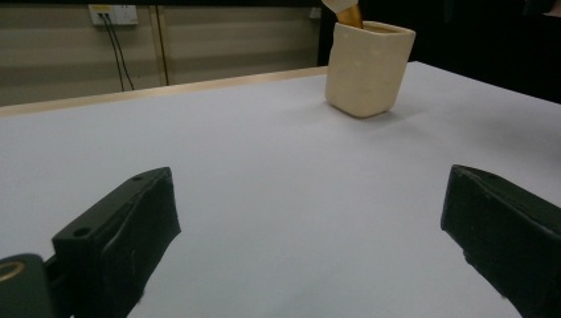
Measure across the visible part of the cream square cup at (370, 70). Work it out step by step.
True size ≈ 9.4 cm
Endpoints: (330, 61), (401, 77)
Size in the image = √((401 - 330)² + (77 - 61)²) = 73 px
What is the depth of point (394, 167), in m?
0.296
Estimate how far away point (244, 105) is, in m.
0.397
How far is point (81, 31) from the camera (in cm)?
115.7
